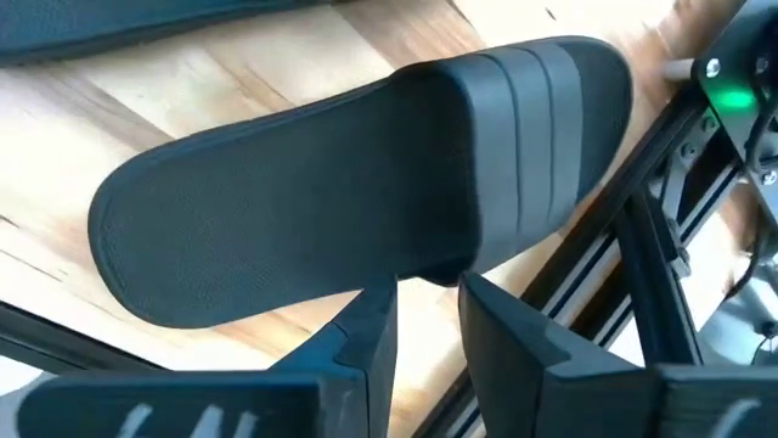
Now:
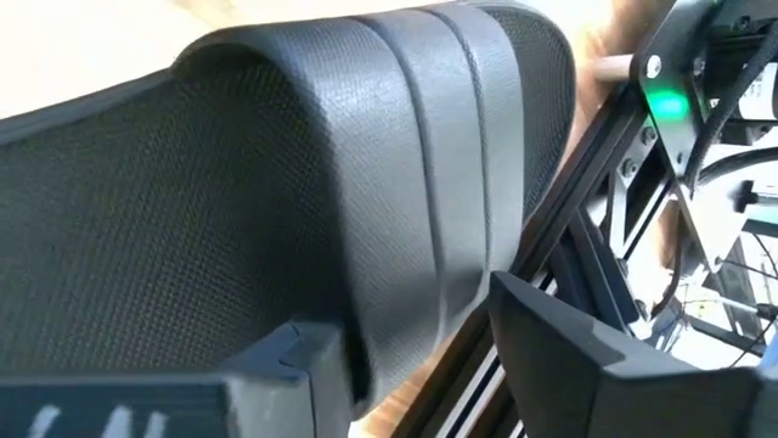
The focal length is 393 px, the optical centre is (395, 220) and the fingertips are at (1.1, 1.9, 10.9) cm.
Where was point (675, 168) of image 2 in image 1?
[741, 153]
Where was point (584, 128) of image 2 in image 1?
[652, 119]
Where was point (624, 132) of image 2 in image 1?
[685, 121]
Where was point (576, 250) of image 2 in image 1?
[636, 213]
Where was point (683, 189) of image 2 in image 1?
[752, 173]
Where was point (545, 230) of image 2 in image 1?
[615, 196]
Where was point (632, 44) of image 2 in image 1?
[700, 46]
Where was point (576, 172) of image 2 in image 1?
[642, 154]
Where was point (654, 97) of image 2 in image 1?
[715, 93]
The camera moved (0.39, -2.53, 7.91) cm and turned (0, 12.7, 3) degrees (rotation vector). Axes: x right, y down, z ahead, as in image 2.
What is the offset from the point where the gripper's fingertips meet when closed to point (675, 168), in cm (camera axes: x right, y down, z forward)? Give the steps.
In image 1: (741, 153)
Lens distortion: small
With the camera's turn undone = (741, 153) rotated by (0, -12.7, -3) degrees = (607, 149)
Shift in x = 607 - 675 = -68 px
Pixels from centre = 607 - 395 = 212 px
Depth = (focal length * move right - pixels from centre * move ahead) / shift = (393 * 0.39 - 212 * 7.91) / (-68) = (153.27 - 1676.92) / (-68) = -1523.65 / (-68) = 22.4 cm
Right of the camera ≈ 16.1 cm
Down from the camera ≈ -3.0 cm
Offset = (right, down, depth) - fingertips = (16.1, -3.0, 22.4) - (1.1, 1.9, 10.9) = (15.0, -4.9, 11.5) cm
Between the fingers? no
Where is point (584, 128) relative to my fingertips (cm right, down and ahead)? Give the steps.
In image 1: (652, 119)
Lens distortion: small
With the camera's turn undone = (652, 119) rotated by (0, -12.7, -3) degrees = (537, 120)
Shift in x = 537 - 584 = -47 px
Pixels from centre = 537 - 395 = 142 px
Depth = (focal length * move right - pixels from centre * move ahead) / shift = (393 * 0.39 - 142 * 7.91) / (-47) = (153.27 - 1123.22) / (-47) = -969.95 / (-47) = 20.6 cm
Right of the camera = (x - centre x) * depth / focal length = (584 - 395) * 20.6 / 393 = 9.9 cm
Down from the camera = (y - centre y) * depth / focal length = (128 - 220) * 20.6 / 393 = -4.8 cm
Offset = (right, down, depth) - fingertips = (9.9, -4.8, 20.6) - (1.1, 1.9, 10.9) = (8.8, -6.7, 9.7) cm
Between the fingers? no
